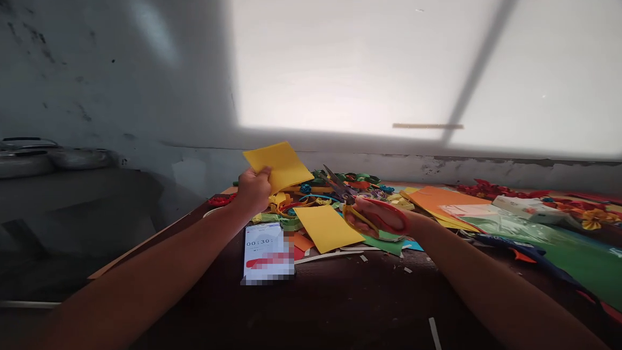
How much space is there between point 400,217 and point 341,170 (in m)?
0.61

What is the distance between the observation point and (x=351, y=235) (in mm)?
331

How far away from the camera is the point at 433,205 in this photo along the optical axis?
48.4 centimetres

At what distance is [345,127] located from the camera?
71.0cm

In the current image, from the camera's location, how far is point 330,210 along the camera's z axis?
0.40 meters

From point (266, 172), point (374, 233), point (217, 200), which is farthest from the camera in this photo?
point (217, 200)

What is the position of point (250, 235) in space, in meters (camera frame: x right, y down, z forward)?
(-0.118, 0.156, 0.331)

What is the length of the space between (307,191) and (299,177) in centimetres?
20.1

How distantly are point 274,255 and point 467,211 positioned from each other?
0.55 meters

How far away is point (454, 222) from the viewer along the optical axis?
0.39 metres

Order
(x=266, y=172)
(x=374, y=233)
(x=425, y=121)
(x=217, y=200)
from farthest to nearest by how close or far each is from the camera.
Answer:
(x=425, y=121), (x=217, y=200), (x=266, y=172), (x=374, y=233)

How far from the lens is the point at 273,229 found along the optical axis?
354mm

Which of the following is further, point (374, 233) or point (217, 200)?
point (217, 200)

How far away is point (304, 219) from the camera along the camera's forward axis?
0.36 m

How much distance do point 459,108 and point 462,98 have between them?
0.04 m

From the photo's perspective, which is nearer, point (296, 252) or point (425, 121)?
point (296, 252)

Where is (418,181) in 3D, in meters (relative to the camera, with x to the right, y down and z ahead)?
(0.555, 0.042, 0.836)

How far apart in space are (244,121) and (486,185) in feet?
3.40

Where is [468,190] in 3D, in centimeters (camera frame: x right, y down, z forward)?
(66.1, 8.6, 66.3)

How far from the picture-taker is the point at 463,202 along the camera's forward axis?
1.719 ft

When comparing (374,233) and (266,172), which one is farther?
(266,172)

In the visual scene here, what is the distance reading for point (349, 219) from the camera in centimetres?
30.4

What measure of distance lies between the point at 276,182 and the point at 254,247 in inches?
6.22
